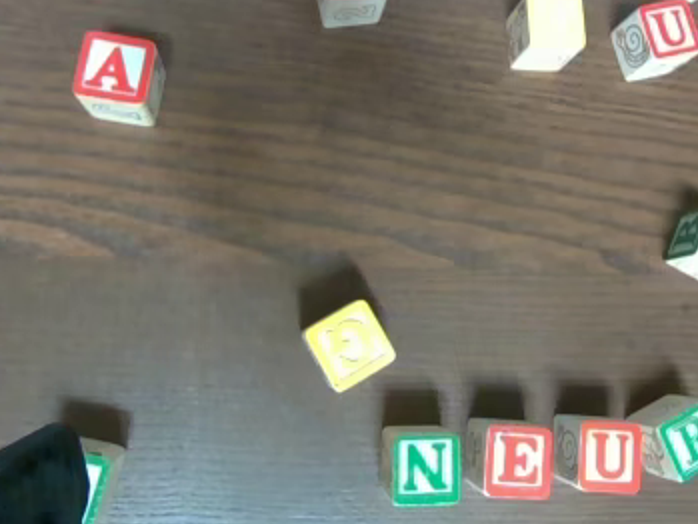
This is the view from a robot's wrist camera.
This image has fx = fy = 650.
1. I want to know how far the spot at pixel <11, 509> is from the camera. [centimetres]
Approximately 8.4 centimetres.
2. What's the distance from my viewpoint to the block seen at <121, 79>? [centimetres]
Approximately 28.2 centimetres.
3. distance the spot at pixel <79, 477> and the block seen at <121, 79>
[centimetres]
Approximately 22.0 centimetres.
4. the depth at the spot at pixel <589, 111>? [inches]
Approximately 13.4 inches.
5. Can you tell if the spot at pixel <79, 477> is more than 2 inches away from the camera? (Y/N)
Y.
